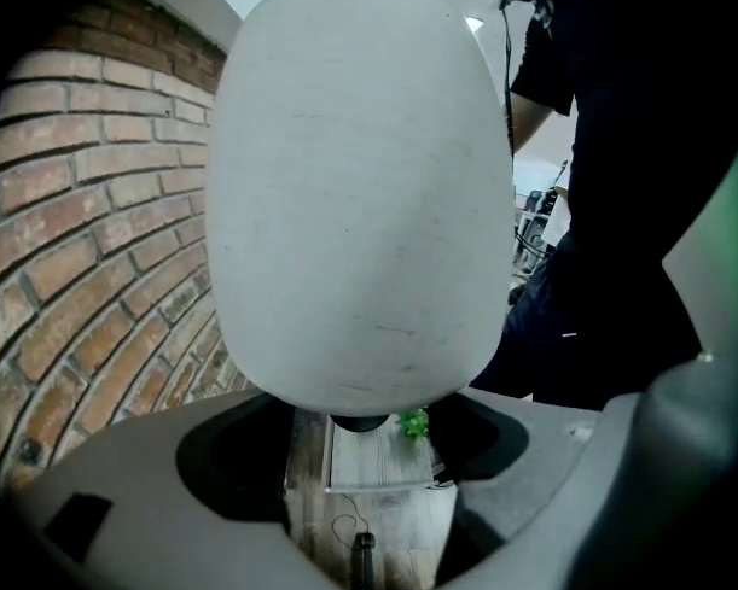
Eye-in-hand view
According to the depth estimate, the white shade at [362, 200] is 34 mm from the camera.
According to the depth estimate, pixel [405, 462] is 410 mm from the camera.
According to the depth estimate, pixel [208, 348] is 352 mm from the camera.
